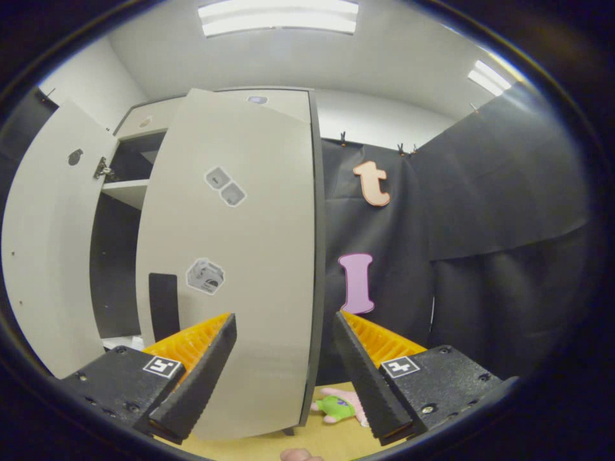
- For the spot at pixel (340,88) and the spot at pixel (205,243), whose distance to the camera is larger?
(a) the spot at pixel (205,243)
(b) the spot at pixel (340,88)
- (b) the spot at pixel (340,88)
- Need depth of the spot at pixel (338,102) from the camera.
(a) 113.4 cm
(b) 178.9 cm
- (a) 113.4 cm
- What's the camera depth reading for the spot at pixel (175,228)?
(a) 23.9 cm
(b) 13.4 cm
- (a) 23.9 cm
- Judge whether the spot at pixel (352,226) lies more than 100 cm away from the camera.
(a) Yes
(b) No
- (b) No
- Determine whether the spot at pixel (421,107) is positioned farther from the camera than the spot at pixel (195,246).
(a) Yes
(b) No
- (a) Yes
